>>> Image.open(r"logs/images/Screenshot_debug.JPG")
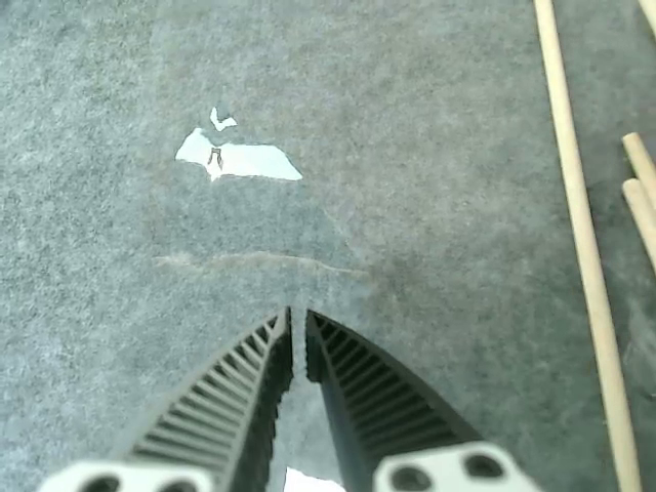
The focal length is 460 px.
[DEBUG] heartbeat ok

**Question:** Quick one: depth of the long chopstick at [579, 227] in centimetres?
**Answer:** approximately 15.3 centimeters

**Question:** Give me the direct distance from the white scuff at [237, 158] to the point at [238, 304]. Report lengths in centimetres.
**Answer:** approximately 6.3 centimeters

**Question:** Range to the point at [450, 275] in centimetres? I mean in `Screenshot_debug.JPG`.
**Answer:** approximately 16.0 centimeters

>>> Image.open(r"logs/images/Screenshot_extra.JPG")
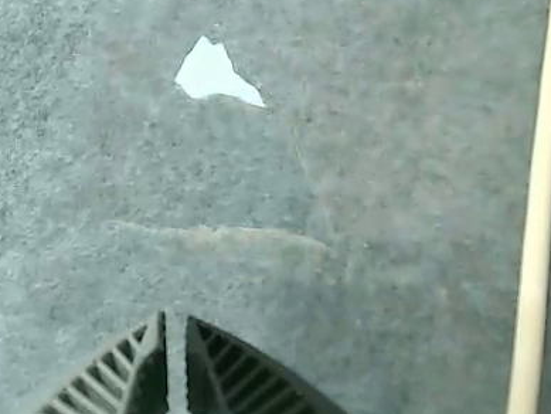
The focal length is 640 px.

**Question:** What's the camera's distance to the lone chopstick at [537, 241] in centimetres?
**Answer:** approximately 16.4 centimeters

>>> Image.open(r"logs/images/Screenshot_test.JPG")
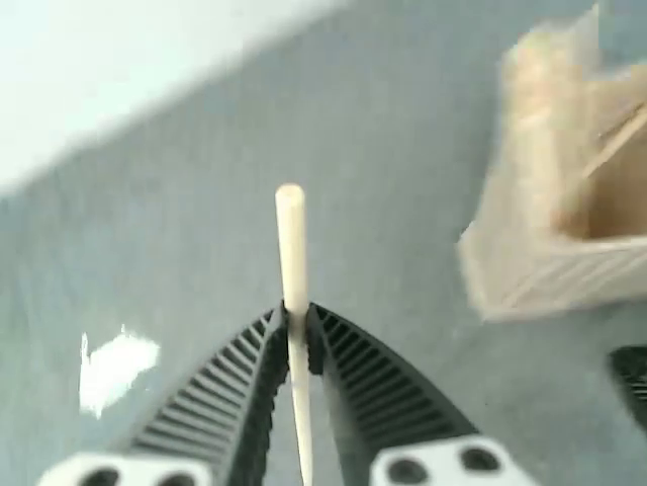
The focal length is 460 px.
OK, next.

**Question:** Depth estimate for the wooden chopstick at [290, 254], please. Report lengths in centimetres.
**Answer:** approximately 11.1 centimeters

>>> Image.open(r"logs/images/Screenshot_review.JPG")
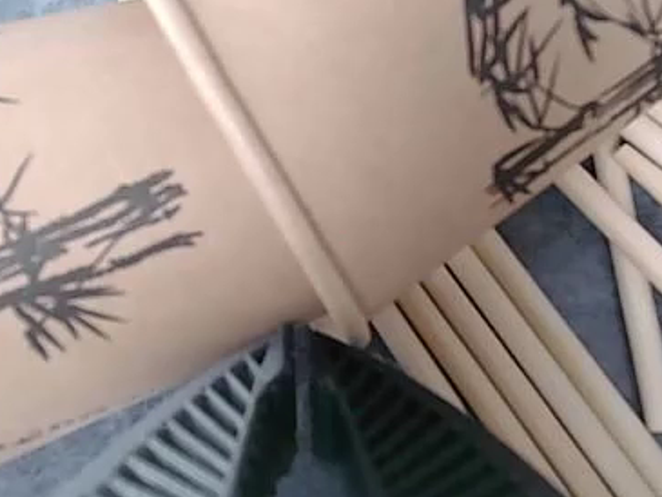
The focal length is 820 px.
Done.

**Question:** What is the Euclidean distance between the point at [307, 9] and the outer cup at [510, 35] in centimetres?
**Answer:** approximately 2.5 centimeters

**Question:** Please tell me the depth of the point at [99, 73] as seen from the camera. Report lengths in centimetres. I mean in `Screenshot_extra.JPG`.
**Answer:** approximately 20.1 centimeters

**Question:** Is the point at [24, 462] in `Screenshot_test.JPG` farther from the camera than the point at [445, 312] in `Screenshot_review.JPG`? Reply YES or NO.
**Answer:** YES

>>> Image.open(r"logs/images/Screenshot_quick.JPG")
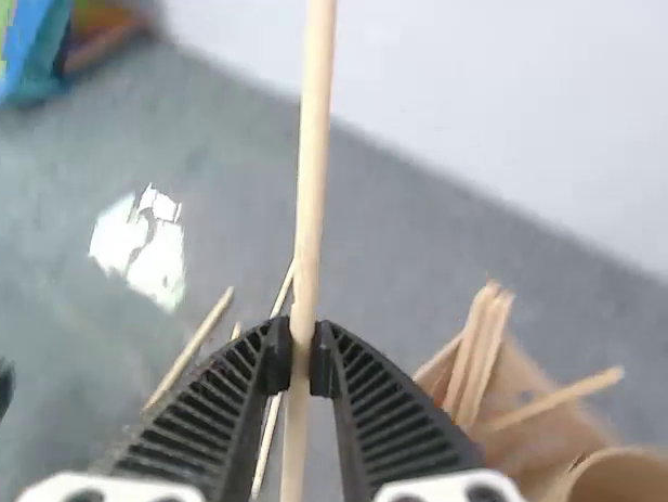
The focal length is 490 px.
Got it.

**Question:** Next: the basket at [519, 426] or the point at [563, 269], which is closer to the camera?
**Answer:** the basket at [519, 426]

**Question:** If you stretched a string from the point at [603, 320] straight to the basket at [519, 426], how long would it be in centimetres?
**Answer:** approximately 24.8 centimeters

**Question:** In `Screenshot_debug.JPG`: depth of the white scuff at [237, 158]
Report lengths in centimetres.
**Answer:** approximately 19.7 centimeters

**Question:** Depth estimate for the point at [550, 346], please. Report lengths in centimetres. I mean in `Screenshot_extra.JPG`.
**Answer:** approximately 15.6 centimeters

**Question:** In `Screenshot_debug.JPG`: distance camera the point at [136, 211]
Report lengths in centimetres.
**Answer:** approximately 20.5 centimeters

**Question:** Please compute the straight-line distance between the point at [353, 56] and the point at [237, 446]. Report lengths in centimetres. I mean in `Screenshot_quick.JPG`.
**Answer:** approximately 46.8 centimeters

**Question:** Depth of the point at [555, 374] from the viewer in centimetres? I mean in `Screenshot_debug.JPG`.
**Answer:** approximately 14.4 centimeters

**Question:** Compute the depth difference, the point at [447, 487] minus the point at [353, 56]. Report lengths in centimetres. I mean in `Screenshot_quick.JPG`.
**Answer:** approximately -42.0 centimeters

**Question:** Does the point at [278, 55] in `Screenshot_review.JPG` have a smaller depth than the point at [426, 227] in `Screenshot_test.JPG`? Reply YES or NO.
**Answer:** YES

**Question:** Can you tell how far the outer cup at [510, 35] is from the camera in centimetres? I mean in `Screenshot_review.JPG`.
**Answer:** approximately 9.7 centimeters

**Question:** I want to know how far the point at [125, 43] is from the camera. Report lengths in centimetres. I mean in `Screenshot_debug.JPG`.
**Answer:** approximately 23.2 centimeters

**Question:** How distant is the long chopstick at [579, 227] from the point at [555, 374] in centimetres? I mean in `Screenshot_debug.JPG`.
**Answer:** approximately 4.8 centimeters

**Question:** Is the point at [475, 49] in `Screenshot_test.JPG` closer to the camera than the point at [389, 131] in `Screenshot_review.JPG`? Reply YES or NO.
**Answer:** NO

